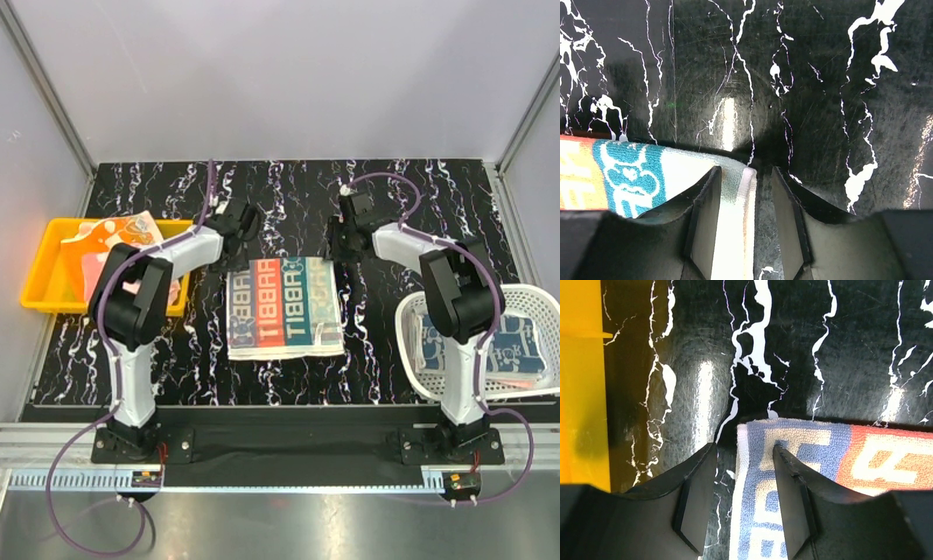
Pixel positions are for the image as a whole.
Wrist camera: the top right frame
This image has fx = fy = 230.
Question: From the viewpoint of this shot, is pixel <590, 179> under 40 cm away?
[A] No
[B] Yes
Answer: [B]

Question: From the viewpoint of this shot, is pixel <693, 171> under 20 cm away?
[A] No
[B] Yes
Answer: [B]

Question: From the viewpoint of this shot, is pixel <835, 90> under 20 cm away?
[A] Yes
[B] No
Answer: [A]

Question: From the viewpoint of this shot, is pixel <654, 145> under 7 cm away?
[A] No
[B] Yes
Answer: [A]

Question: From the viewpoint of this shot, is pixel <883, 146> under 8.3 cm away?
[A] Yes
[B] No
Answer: [B]

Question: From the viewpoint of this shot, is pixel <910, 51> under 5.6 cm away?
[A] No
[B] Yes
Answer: [A]

